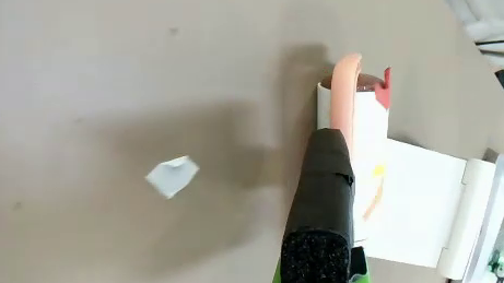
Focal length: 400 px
the small white paper scrap physical width ... 2.2 centimetres
dist the table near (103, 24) to the small white paper scrap near (173, 177) ... 7.8 centimetres
farthest of the table and the small white paper scrap ... the small white paper scrap
